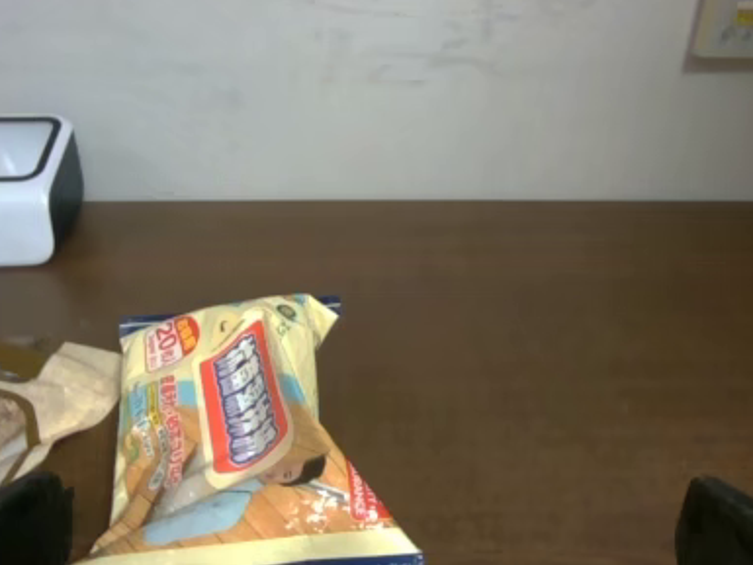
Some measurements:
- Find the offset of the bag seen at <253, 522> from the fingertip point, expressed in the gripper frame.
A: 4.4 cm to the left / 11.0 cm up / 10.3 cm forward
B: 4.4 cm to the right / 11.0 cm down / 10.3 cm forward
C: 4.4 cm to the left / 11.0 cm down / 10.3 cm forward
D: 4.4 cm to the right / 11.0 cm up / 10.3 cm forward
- C
